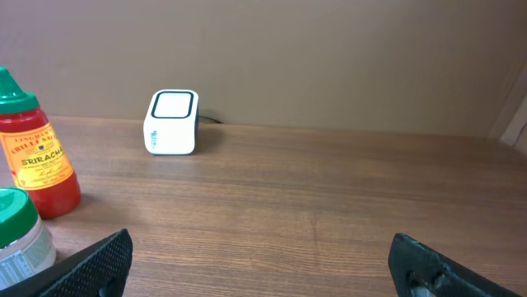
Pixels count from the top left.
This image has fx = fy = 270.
Q1. If a curtain were drawn across the photo starting from the left edge, would the white scanner be hidden before the centre is?
[a] yes [b] no
A1. [a]

Q2. To keep the white scanner in the shot while discarding one half, left or right, which half goes?
[a] right [b] left
A2. [a]

Q3. Suppose a haze effect is added that grows stronger toward the top of the picture; which of the jar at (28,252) or the white scanner looks hazier?
[a] the jar [b] the white scanner
A3. [b]

Q4. If they were matching objects, which would take up more pixels in this wrist-camera shot, the bottle at (43,172) or the white scanner?
[a] the white scanner [b] the bottle
A4. [b]

Q5. During a right-to-left gripper sweep in the camera's view, is the jar reached before or after the gripper's present spot?
[a] before [b] after
A5. [b]

Q6. Which vertical edge of the frame is the closest one to the bottle at (43,172), left or right?
[a] left [b] right
A6. [a]

